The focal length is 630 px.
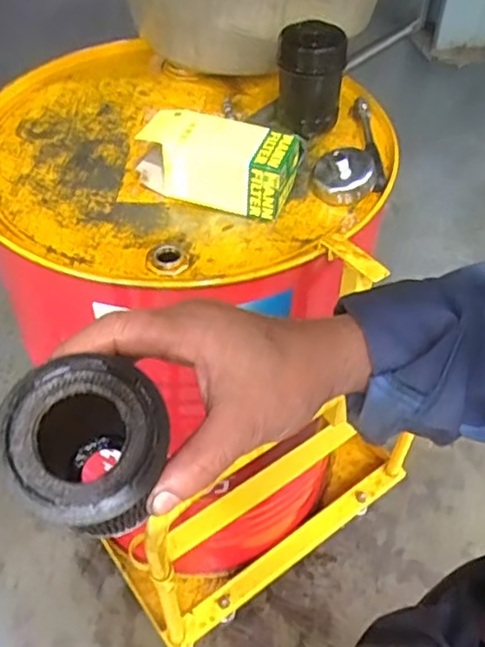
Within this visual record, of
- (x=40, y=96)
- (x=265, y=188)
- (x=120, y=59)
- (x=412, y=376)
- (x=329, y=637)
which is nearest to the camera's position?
(x=412, y=376)

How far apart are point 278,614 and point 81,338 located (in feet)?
3.99

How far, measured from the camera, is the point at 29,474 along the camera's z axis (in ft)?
0.84

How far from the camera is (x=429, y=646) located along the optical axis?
0.39 metres

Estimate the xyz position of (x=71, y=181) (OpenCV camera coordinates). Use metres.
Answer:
(-0.215, -0.179, 0.805)

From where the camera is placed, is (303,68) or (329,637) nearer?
(303,68)

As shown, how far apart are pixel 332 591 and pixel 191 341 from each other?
1.24 m

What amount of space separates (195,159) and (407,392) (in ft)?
1.80

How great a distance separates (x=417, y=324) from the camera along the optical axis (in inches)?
13.47

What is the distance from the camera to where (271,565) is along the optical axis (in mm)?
1289

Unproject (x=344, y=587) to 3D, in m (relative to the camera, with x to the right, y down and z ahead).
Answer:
(0.225, 0.578, 1.393)

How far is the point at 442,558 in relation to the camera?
143.2 centimetres

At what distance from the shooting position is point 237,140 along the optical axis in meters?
0.78

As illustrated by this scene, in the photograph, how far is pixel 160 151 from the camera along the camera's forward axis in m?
0.80

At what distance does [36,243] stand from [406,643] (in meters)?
0.55

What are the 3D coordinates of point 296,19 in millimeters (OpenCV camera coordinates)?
(72, -406, 841)

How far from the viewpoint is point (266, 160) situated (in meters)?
0.73

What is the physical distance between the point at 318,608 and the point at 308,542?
0.15 metres

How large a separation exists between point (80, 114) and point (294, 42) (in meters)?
0.33

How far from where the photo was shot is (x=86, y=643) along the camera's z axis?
1322 millimetres

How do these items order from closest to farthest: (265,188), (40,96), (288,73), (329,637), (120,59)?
1. (265,188)
2. (288,73)
3. (40,96)
4. (120,59)
5. (329,637)

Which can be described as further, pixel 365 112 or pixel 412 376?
pixel 365 112

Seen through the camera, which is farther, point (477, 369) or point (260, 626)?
point (260, 626)
